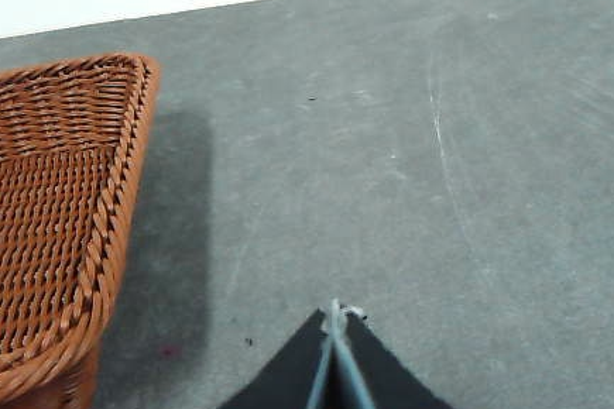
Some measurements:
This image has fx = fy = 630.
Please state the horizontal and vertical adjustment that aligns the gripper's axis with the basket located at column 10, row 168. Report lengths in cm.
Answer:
It's 21.4 cm to the left and 5.8 cm down in the gripper's frame.
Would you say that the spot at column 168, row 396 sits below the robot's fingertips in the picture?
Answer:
Yes.
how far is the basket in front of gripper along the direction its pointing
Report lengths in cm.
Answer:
28.1 cm.
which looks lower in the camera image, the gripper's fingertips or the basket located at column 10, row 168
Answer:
The gripper's fingertips are lower in the camera image.
